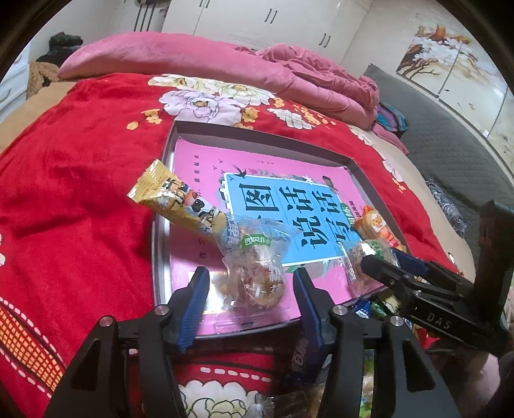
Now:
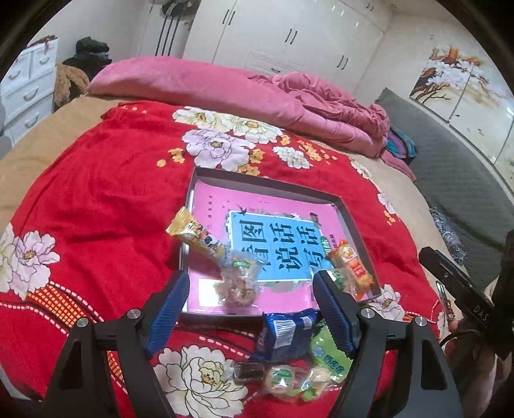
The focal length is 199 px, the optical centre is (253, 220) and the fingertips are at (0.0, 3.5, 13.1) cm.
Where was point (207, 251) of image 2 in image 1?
[197, 224]
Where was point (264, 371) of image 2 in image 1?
[308, 400]
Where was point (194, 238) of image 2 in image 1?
[174, 204]
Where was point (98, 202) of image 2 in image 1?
[50, 178]
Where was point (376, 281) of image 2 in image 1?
[410, 253]
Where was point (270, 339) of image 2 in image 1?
[312, 351]
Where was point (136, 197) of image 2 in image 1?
[97, 165]
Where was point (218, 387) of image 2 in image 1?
out of view
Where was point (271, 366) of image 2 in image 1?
[316, 390]
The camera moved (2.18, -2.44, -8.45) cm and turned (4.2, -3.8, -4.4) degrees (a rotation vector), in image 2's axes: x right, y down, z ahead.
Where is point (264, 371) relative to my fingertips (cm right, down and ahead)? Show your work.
In image 1: (308, 400)
Lens distortion: too large to triangulate
Depth by eye: about 16.3 cm
Right of the camera: about 1.2 cm
Down from the camera: about 15.8 cm
Offset = (right, down, depth) - fingertips = (1.2, 15.8, 16.3) - (0.0, 3.5, 13.1) = (1.2, 12.3, 3.2) cm
Between the fingers? no
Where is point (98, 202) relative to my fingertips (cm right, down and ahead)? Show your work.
In image 1: (50, 178)
Lens distortion: too large to triangulate
Depth by eye: about 22.2 cm
Right of the camera: about -22.3 cm
Down from the camera: about -2.7 cm
Offset = (right, down, depth) - fingertips = (-22.3, -2.7, 22.2) - (0.0, 3.5, 13.1) = (-22.3, -6.2, 9.1) cm
Between the fingers? no
